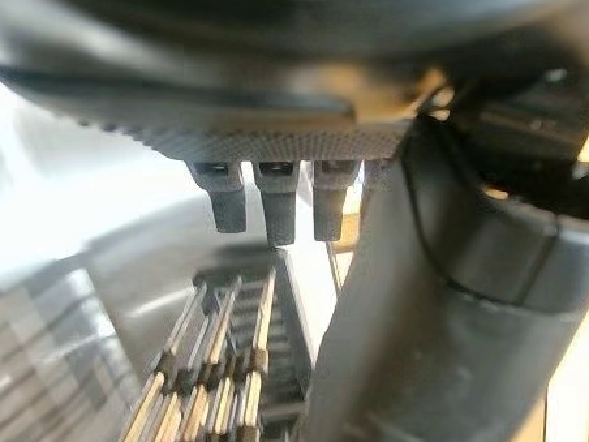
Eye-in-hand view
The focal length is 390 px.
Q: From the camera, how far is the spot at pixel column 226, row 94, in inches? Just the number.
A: 2
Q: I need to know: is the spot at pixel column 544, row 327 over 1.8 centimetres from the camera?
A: yes
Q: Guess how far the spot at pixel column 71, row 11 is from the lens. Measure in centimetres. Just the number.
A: 5
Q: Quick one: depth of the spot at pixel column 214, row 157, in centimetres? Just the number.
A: 9
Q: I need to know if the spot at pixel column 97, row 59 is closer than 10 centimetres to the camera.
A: yes
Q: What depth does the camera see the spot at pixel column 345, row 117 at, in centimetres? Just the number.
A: 6
